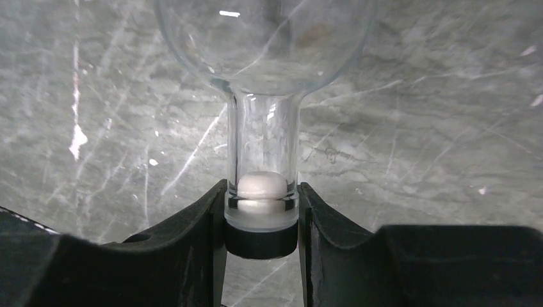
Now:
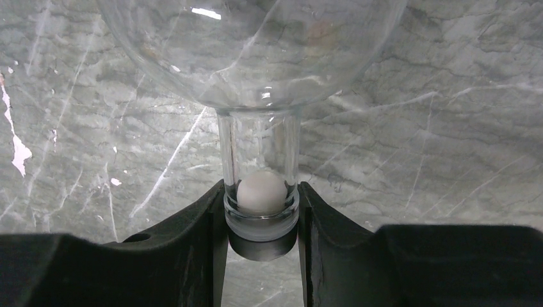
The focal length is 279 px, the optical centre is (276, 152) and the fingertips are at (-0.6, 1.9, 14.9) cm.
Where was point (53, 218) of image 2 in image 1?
[93, 199]
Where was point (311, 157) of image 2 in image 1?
[311, 133]
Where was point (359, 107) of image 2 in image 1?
[346, 93]
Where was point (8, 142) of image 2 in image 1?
[69, 131]
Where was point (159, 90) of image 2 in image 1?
[198, 84]
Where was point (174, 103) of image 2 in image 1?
[208, 94]
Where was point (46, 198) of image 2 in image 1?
[91, 180]
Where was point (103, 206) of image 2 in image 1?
[139, 186]
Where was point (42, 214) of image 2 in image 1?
[85, 195]
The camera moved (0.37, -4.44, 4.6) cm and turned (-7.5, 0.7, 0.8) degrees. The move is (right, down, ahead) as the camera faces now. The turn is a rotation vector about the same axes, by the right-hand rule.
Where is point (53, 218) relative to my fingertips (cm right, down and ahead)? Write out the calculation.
In image 1: (93, 199)
Lens distortion: small
With the camera's turn undone = (93, 199) rotated by (7.5, -0.7, -0.8) degrees = (91, 165)
Disparity in y = 165 - 218 = -53 px
Pixels from centre = 165 - 152 = 13 px
Depth = (focal length · move down - pixels from centre · move ahead) / disparity = (279 · (-4.44) - 13 · 4.6) / (-53) = (-1238.76 - 59.8) / (-53) = -1298.56 / (-53) = 24.5 cm
Right of the camera ≈ -19.9 cm
Down from the camera ≈ 5.9 cm
From the fingertips = (right, down, depth) - fingertips = (-19.9, 5.9, 24.5) - (-0.6, 1.9, 14.9) = (-19.3, 4.0, 9.6) cm
Between the fingers? no
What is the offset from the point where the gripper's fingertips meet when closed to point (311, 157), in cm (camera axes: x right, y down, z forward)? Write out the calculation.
In image 1: (311, 133)
Lens distortion: small
With the camera's turn undone = (311, 133) rotated by (7.5, -0.7, -0.8) degrees = (308, 95)
Disparity in y = 95 - 157 = -62 px
Pixels from centre = 95 - 152 = -57 px
Depth = (focal length · move down - pixels from centre · move ahead) / disparity = (279 · (-4.44) - (-57) · 4.6) / (-62) = (-1238.76 - (-262.2)) / (-62) = -976.56 / (-62) = 15.8 cm
Right of the camera = (x - centre x) · depth / focal length = (311 - 276) · 15.8 / 279 = 2.0 cm
Down from the camera = (y - centre y) · depth / focal length = (157 - 152) · 15.8 / 279 = 0.3 cm
From the fingertips = (right, down, depth) - fingertips = (2.0, 0.3, 15.8) - (-0.6, 1.9, 14.9) = (2.6, -1.6, 0.9) cm
Between the fingers? no
